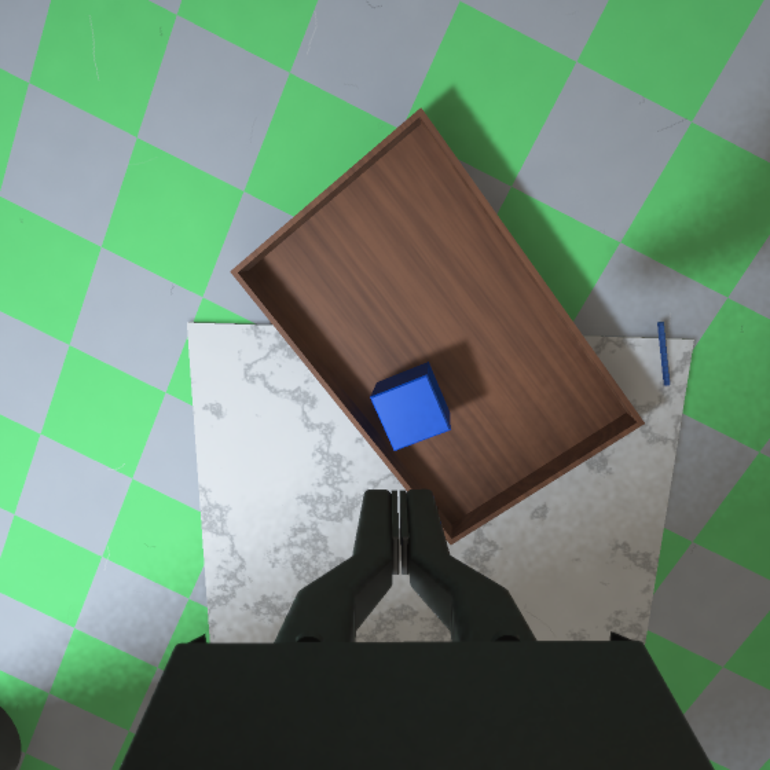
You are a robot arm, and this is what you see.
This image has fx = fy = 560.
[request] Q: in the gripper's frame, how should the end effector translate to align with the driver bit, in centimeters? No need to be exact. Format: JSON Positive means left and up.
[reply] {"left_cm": -13, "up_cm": 1}
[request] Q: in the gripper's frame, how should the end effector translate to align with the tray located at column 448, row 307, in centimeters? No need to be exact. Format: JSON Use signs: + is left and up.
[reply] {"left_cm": -3, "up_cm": 3}
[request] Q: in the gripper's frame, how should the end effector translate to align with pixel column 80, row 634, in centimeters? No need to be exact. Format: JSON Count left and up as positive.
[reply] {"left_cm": 20, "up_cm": -18}
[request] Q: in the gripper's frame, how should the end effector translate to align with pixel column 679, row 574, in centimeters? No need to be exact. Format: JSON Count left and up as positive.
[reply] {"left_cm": -16, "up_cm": -11}
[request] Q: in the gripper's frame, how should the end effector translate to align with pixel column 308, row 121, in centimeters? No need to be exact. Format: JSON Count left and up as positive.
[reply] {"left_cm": 4, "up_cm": 12}
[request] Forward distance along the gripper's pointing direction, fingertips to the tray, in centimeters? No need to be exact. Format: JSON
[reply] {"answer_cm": 13}
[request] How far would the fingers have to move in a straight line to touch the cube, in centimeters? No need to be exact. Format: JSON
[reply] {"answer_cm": 10}
